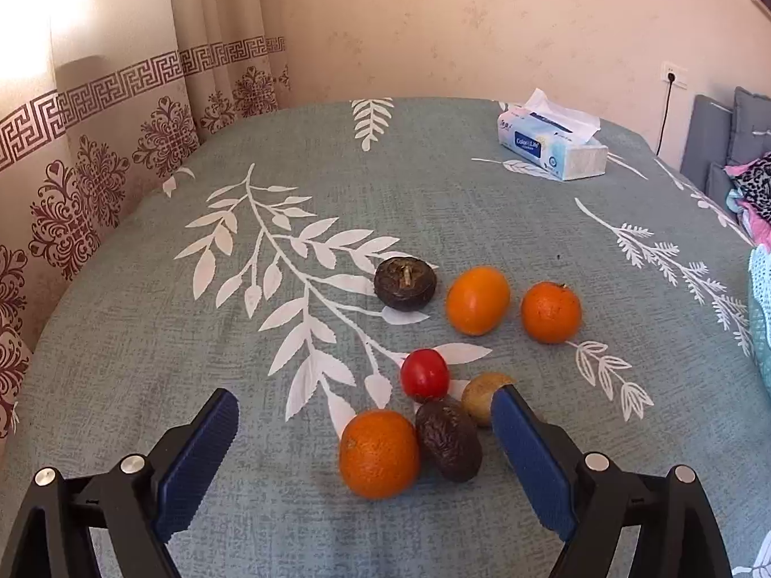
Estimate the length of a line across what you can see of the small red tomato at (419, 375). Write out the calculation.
True size ≈ 2.4 cm
Edge pixels: (400, 379), (448, 371)
Size in the image = sqrt((448 - 400)^2 + (379 - 371)^2) = 49 px
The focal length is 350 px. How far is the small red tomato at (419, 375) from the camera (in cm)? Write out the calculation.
Distance = focal length * true size / size in the image = 350 * 2.4 / 49 = 17.1 cm
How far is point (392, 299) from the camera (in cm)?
21.2
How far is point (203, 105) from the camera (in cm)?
50.0
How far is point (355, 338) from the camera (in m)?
0.206
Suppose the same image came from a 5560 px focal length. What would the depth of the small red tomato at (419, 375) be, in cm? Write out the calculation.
Distance = focal length * true size / size in the image = 5560 * 2.4 / 49 = 272.3 cm
